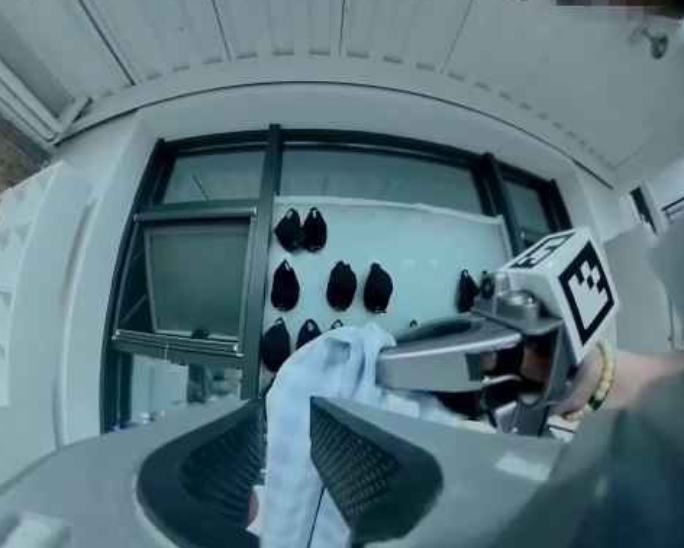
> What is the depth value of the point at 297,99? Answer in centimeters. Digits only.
119.4
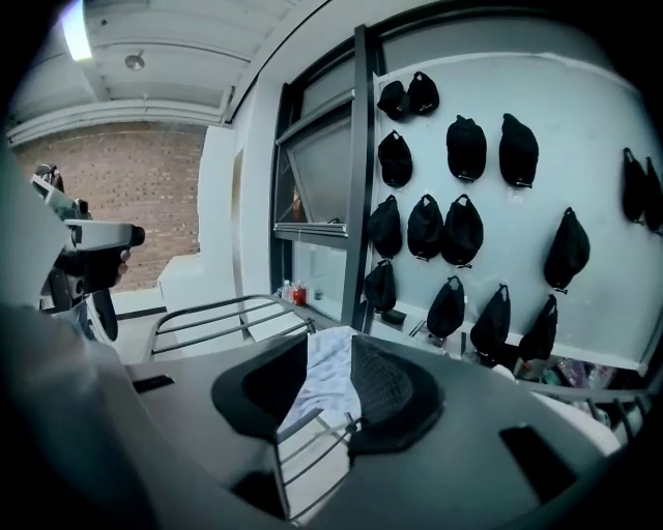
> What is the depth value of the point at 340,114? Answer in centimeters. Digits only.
76.3
